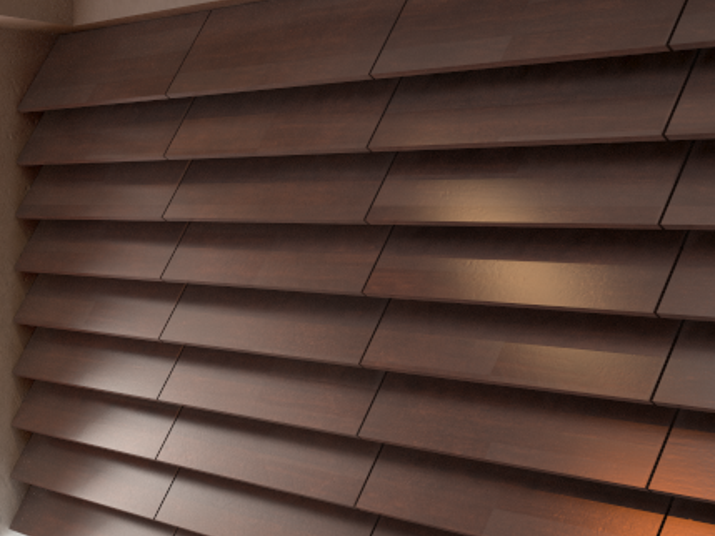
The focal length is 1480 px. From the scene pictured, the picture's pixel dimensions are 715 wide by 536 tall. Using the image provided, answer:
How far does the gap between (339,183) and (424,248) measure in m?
0.38

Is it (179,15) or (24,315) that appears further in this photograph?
(24,315)

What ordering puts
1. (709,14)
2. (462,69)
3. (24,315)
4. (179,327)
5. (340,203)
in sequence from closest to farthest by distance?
(709,14) → (462,69) → (340,203) → (179,327) → (24,315)

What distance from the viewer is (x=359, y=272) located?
12.9ft

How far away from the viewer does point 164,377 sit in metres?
4.69

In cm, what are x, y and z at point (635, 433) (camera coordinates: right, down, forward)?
(62, 37, 324)

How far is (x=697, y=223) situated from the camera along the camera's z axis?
3.05 m

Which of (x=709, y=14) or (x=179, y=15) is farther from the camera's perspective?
(x=179, y=15)

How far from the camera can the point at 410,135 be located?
3776 millimetres

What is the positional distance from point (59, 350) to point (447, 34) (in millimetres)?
2171

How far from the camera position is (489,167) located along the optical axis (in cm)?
364

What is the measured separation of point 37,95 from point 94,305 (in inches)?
32.4

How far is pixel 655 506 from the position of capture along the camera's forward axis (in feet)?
10.5

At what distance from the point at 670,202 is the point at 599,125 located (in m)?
0.26

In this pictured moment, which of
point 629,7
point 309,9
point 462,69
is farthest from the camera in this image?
point 309,9

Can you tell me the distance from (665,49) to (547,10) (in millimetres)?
430

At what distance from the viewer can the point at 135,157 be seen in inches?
188

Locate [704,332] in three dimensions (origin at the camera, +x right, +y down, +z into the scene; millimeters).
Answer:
(745, 137, 3137)

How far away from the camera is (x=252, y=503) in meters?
4.36

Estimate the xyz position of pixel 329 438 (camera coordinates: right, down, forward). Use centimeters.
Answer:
(-8, 48, 412)

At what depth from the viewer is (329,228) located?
415 centimetres

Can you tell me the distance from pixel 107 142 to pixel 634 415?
2349mm

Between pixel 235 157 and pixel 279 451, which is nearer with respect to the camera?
pixel 279 451
